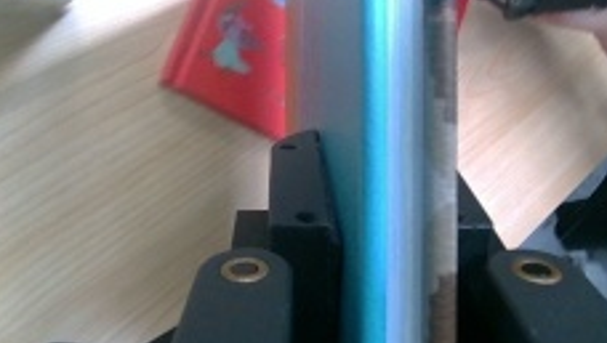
- What's the z-distance of the surface at (411, 245) from the camera (cm)?
= 7.2
- distance the surface at (115, 251) and the surface at (411, 245)
Measure in cm.
= 25.3
- Distance of the surface at (358, 240) relative to the surface at (163, 1) (cm)?
= 26.9
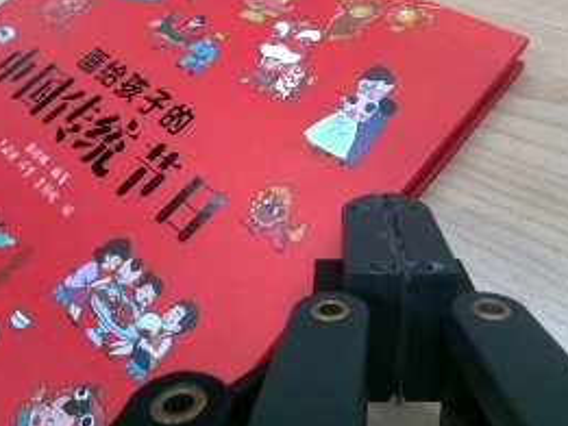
- What's the z-distance of the surface at (514, 211) from the camera (cm)?
= 11.0
- distance the surface at (512, 285) and the surface at (549, 55)
Measure in cm.
= 7.2
- Distance of the surface at (514, 211) relative to the surface at (33, 98) (cm)?
= 14.7
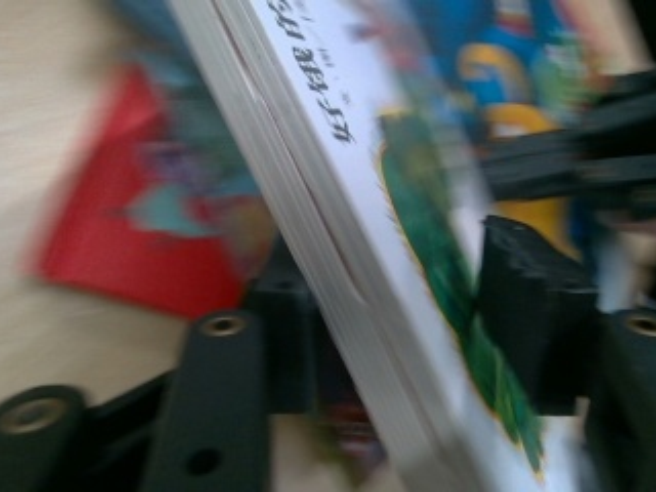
- What's the z-distance of the surface at (408, 277) from the camera (cm)?
= 9.1
- distance the surface at (316, 203) and the surface at (302, 374)
Measure in cm.
= 3.2
- Distance of the surface at (433, 353) relative to the surface at (109, 386) (cm)?
= 10.2
